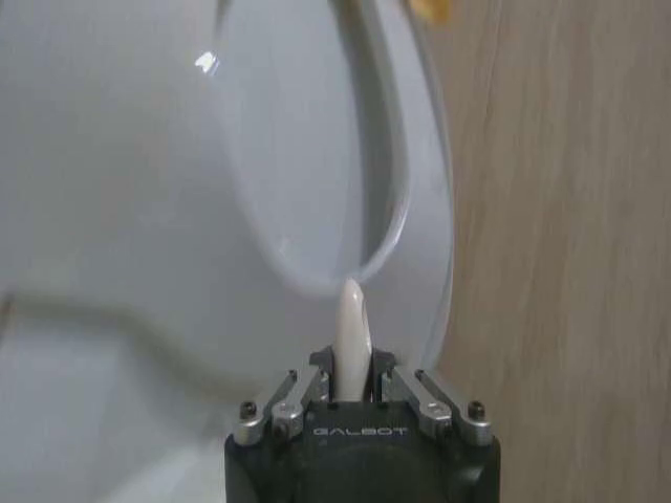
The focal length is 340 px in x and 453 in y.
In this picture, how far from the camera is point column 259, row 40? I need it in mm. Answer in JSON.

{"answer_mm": 283}

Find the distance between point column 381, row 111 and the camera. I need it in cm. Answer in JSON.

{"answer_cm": 37.1}

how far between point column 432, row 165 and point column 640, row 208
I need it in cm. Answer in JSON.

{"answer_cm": 33.8}

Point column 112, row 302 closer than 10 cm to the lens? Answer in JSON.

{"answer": false}

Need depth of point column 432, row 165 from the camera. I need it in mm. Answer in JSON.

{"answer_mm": 372}

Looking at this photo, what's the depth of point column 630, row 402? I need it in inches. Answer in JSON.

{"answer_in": 17.2}

